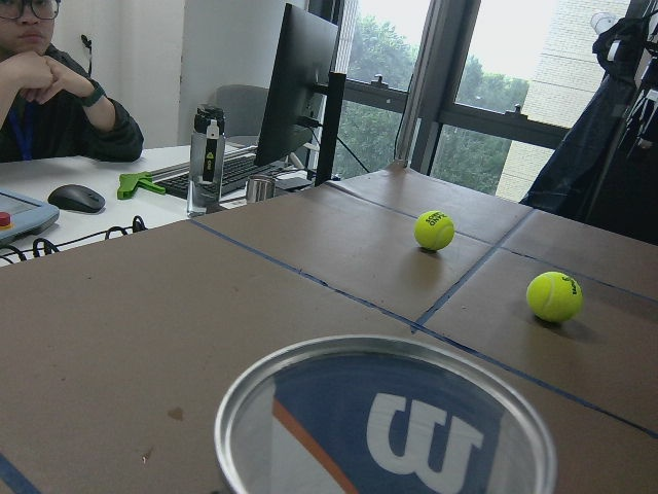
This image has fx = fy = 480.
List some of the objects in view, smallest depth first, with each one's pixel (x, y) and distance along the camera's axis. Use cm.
yellow tennis ball: [552, 296], 61.7 cm
yellow tennis ball: [434, 230], 78.5 cm
black computer mouse: [68, 197], 95.2 cm
clear water bottle: [208, 139], 95.8 cm
metal cup: [259, 187], 96.6 cm
black computer monitor: [300, 75], 106.2 cm
black keyboard: [236, 171], 136.0 cm

